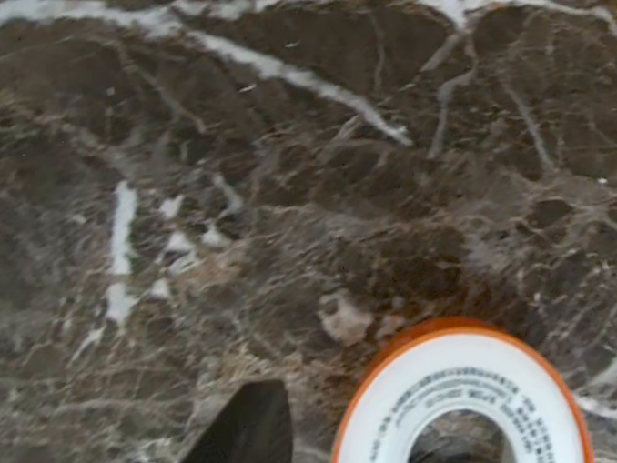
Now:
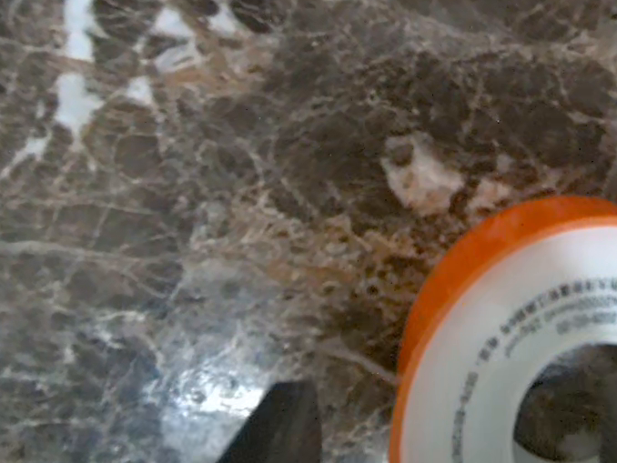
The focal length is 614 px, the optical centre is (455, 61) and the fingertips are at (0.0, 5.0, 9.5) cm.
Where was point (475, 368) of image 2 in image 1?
[378, 438]
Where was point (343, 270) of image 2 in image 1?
[298, 390]
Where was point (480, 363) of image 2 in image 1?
[380, 434]
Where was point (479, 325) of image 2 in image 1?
[377, 409]
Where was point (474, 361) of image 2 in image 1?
[377, 433]
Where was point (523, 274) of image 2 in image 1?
[402, 372]
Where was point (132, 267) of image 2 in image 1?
[160, 408]
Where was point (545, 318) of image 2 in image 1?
[418, 399]
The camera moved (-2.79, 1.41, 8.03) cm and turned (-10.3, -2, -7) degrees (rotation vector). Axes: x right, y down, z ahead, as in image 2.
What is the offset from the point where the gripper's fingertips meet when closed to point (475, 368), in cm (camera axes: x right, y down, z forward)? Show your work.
Same point in image 1: (378, 438)
Lens distortion: small
Corrected for the turn = (378, 438) rotated by (10.3, 2, 7) degrees = (370, 289)
Parallax in x = 370 - 475 = -105 px
Pixels from centre = 370 - 455 = -85 px
Depth = (focal length × move right - pixels from centre × move ahead) / parallax = (614 × (-2.79) - (-85) × 8.03) / (-105) = (-1713.06 - (-682.55)) / (-105) = -1030.51 / (-105) = 9.8 cm
Right of the camera ≈ 0.3 cm
Down from the camera ≈ 4.6 cm
From the fingertips = (right, down, depth) - fingertips = (0.3, 4.6, 9.8) - (0.0, 5.0, 9.5) = (0.3, -0.4, 0.3) cm
If I closed now, would that point be between the fingertips? yes
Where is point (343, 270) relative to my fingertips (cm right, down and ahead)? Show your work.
Same point in image 1: (298, 390)
Lens distortion: small
Corrected for the turn = (298, 390) rotated by (10.3, 2, 7) degrees = (302, 239)
Parallax in x = 302 - 343 = -41 px
Pixels from centre = 302 - 455 = -153 px
Depth = (focal length × move right - pixels from centre × move ahead) / parallax = (614 × (-2.79) - (-153) × 8.03) / (-41) = (-1713.06 - (-1228.59)) / (-41) = -484.47 / (-41) = 11.8 cm
Right of the camera ≈ -2.1 cm
Down from the camera ≈ 3.7 cm
From the fingertips = (right, down, depth) - fingertips = (-2.1, 3.7, 11.8) - (0.0, 5.0, 9.5) = (-2.1, -1.3, 2.3) cm
If I closed now, would that point be between the fingertips? no
